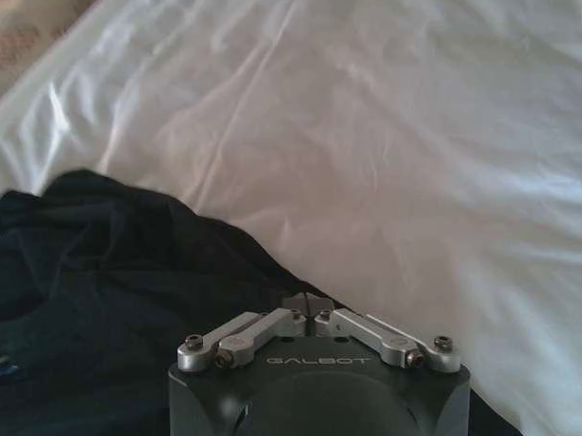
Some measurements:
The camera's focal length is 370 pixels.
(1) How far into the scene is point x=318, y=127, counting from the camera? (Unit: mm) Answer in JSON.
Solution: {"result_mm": 413}
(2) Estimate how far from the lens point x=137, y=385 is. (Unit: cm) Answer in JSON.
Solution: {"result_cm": 25.7}
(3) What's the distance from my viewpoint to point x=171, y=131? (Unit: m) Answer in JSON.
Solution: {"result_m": 0.447}
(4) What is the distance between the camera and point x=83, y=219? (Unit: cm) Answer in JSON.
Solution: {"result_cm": 33.8}
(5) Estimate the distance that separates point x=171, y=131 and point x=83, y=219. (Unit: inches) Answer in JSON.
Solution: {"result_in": 6.2}
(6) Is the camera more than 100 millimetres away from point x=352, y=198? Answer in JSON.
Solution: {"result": true}
